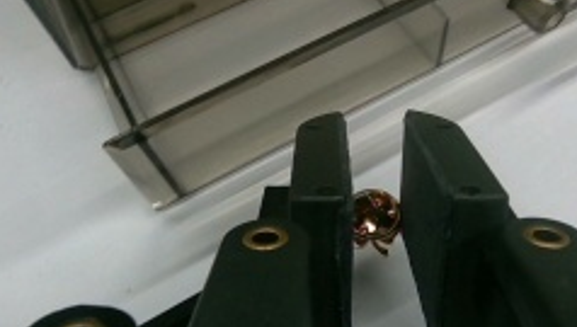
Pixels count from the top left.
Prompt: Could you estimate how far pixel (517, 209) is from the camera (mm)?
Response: Somewhere near 116 millimeters.

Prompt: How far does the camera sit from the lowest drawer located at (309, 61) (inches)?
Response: Estimated at 4.1 inches.

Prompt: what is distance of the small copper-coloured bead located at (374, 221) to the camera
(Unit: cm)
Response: Its depth is about 9.6 centimeters.

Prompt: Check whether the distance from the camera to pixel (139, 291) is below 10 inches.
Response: yes

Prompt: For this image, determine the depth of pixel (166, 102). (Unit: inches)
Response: 5.6 inches.

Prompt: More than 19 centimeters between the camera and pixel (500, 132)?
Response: no

